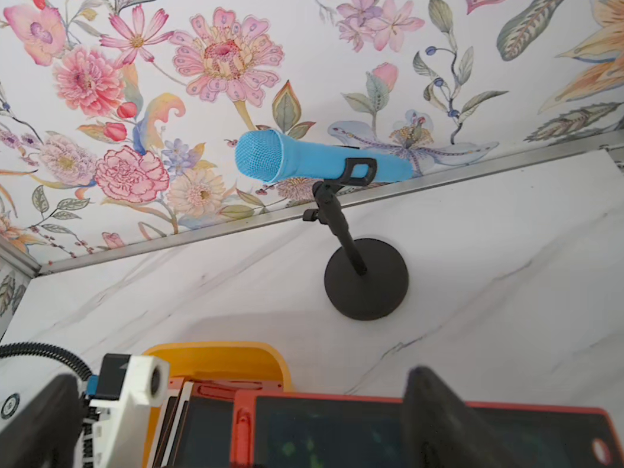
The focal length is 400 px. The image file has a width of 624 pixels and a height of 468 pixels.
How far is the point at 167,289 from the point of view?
27.90 inches

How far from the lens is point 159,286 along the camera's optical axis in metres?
0.719

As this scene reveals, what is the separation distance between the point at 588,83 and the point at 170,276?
0.683m

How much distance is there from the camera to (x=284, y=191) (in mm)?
698

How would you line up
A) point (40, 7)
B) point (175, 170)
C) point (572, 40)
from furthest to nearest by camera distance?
point (175, 170) > point (572, 40) > point (40, 7)

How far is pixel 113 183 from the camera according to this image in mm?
687

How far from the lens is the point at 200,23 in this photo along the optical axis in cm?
46.3

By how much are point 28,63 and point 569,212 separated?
2.472 ft

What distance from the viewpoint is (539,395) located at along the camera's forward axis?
1.537 feet

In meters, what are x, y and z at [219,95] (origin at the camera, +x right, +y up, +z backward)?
(-0.137, 0.189, -0.546)

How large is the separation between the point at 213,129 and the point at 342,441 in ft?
1.485

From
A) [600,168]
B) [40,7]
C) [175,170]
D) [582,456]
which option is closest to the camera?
[582,456]

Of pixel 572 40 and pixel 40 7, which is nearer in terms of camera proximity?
pixel 40 7

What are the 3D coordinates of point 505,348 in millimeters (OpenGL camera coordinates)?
(200, -110, -499)

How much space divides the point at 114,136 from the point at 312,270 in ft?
1.252

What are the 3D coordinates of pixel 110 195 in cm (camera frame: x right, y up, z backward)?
(-39.4, 6.8, -71.0)

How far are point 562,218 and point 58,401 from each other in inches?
23.46

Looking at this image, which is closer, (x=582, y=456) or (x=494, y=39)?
(x=582, y=456)

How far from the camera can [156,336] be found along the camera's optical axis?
0.658 metres

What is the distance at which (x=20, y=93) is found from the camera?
53.0cm

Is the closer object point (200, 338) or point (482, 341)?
point (482, 341)

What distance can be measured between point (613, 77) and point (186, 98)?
0.555 meters

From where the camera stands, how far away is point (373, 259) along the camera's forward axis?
590mm
